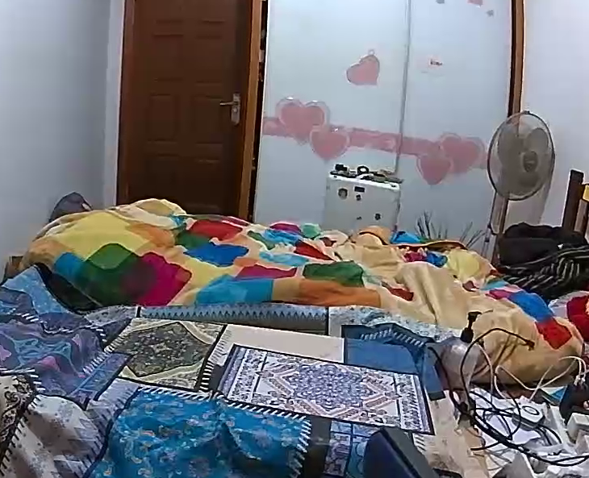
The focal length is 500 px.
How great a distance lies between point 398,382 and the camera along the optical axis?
766mm

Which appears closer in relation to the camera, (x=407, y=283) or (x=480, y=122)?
(x=407, y=283)

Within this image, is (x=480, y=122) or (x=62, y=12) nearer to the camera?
(x=62, y=12)

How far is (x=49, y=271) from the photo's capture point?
40.94 inches

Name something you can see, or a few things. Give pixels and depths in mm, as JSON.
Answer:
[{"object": "bed", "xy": [206, 418], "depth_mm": 597}]

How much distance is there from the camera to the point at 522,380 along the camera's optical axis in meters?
0.991

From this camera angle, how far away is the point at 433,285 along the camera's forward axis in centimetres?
116.5

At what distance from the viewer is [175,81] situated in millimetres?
3050

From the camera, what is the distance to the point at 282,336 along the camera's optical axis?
873mm

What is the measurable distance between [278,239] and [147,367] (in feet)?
2.842

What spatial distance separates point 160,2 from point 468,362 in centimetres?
293.4

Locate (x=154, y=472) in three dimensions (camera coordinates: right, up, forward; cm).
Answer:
(-15.4, -27.5, 51.9)

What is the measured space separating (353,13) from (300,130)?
0.717 m

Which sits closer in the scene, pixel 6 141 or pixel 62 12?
pixel 6 141

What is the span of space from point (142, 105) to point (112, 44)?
1.540 ft

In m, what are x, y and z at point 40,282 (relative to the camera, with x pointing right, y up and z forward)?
(-0.566, -0.093, 1.008)

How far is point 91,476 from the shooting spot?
1.635 feet

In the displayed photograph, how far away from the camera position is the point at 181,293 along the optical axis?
1.054 m
